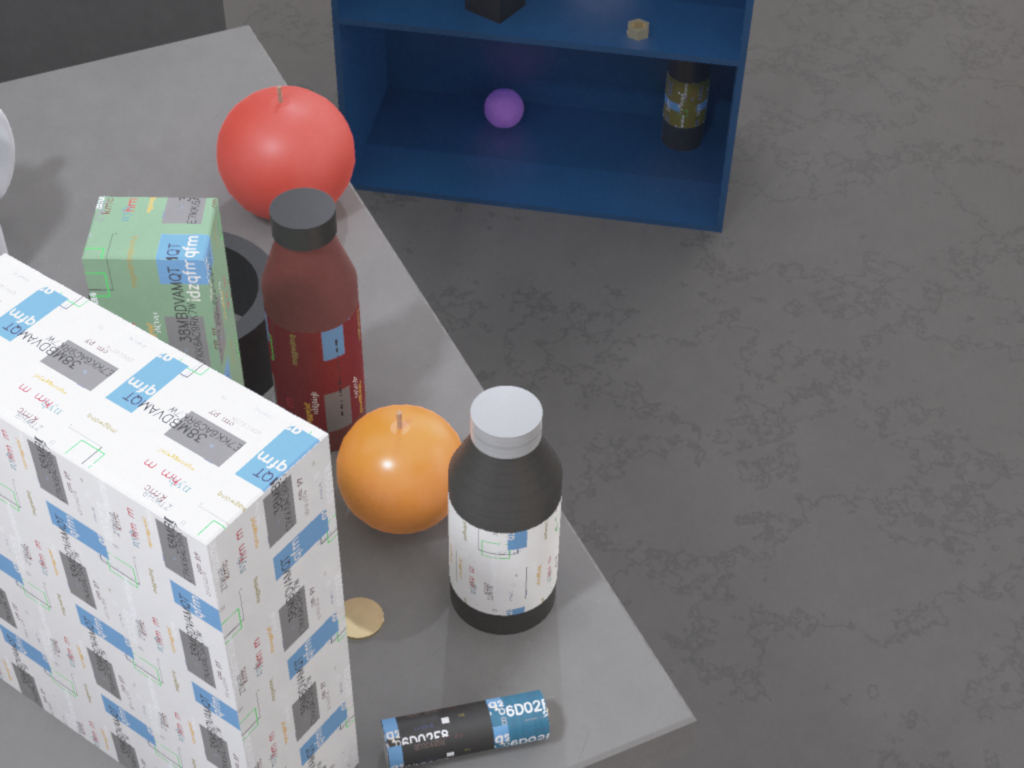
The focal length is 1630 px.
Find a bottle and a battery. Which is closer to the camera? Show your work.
Bottle: pixel (313, 315), depth: about 75.6 cm
Battery: pixel (465, 729), depth: about 68.7 cm
Comparison: 68.7 < 75.6
Closer: battery
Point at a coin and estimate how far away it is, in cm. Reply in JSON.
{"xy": [362, 618], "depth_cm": 74.8}
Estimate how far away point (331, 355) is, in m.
0.777
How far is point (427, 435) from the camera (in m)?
0.757
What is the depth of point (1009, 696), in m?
1.688
